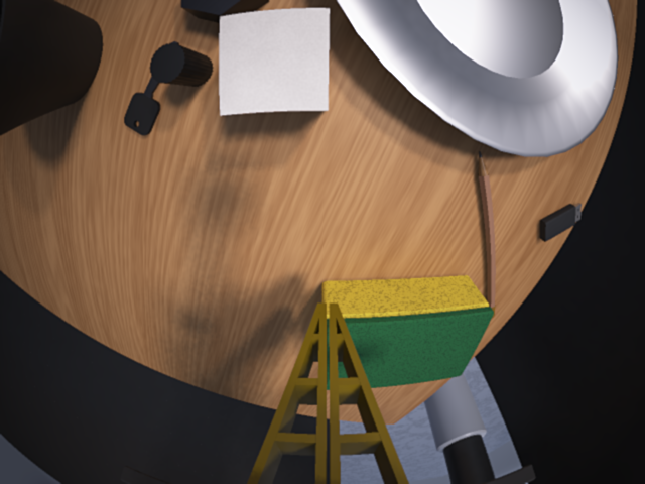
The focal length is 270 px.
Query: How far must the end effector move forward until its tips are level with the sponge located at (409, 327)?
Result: 7 mm
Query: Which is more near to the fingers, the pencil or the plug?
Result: the pencil
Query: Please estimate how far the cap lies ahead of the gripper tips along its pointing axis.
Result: 19 mm
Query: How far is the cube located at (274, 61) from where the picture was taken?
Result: 77 mm
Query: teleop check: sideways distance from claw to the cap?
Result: left 60 mm
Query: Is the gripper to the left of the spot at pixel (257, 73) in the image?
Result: nope
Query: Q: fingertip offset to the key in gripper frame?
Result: left 102 mm, up 96 mm, forward 46 mm
